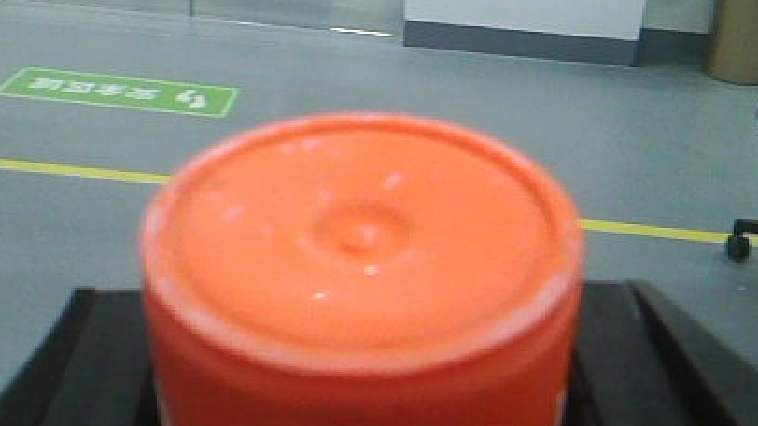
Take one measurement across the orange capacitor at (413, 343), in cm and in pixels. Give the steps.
True size ≈ 3.8 cm
Endpoints: (150, 343), (574, 343)
Size in pixels = 574 − 150 = 424 px
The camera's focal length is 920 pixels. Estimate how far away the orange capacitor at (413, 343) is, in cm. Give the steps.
Distance from the camera = focal length × true size ÷ size in pixels = 920 × 3.8 ÷ 424 = 8.2 cm
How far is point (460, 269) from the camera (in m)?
0.08
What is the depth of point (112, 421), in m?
0.08
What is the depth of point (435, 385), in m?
0.07
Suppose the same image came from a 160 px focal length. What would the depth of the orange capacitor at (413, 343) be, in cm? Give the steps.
Distance from the camera = focal length × true size ÷ size in pixels = 160 × 3.8 ÷ 424 = 1.4 cm
